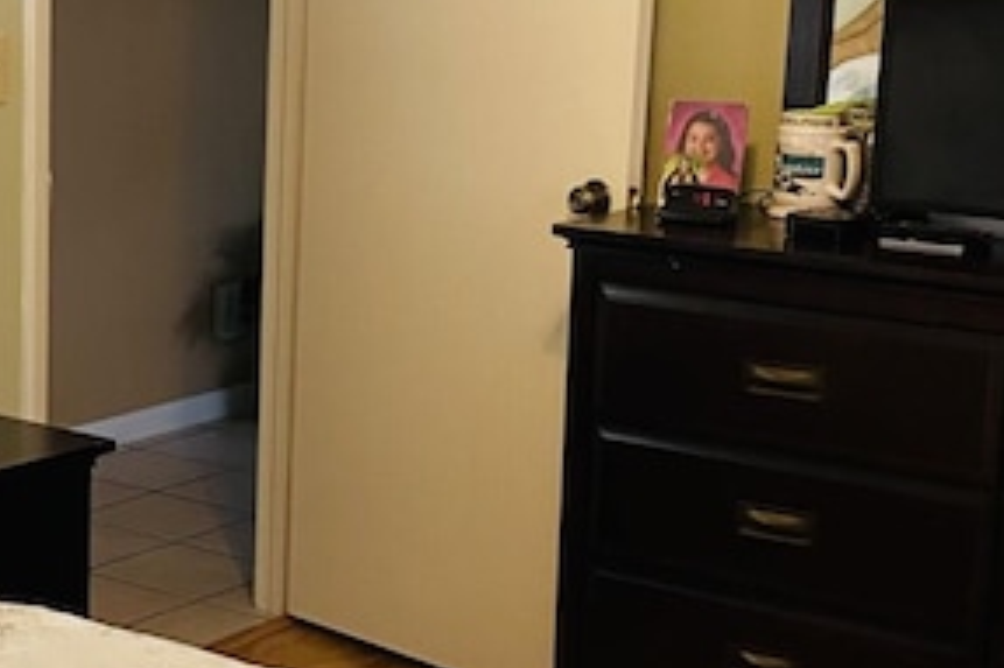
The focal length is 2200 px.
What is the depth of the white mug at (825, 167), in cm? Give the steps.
Edges: (823, 104), (823, 216)
True size ≈ 18.1 cm
Size in the image = 216 − 104 = 112 px
Distance from the camera = focal length × true size ÷ size in the image = 2200 × 18.1 ÷ 112 = 355.5 cm
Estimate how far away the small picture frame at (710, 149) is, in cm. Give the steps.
Edges: (707, 100), (708, 196)
True size ≈ 16.3 cm
Size in the image = √((708 − 707)² + (196 − 100)²) = 96 px
Distance from the camera = focal length × true size ÷ size in the image = 2200 × 16.3 ÷ 96 = 373.5 cm
